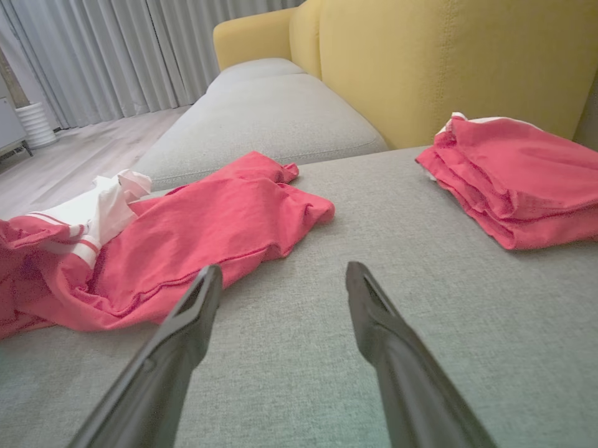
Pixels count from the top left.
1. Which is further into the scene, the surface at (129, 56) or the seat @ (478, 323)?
The surface at (129, 56)
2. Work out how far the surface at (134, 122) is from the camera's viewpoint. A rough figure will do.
About 3.1 m
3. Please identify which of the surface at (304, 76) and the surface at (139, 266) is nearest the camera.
The surface at (139, 266)
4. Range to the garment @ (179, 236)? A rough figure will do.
About 0.2 m
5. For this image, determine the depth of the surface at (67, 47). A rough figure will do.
About 3.0 m
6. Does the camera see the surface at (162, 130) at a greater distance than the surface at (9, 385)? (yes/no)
Yes
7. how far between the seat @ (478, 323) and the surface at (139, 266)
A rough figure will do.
About 0.2 m
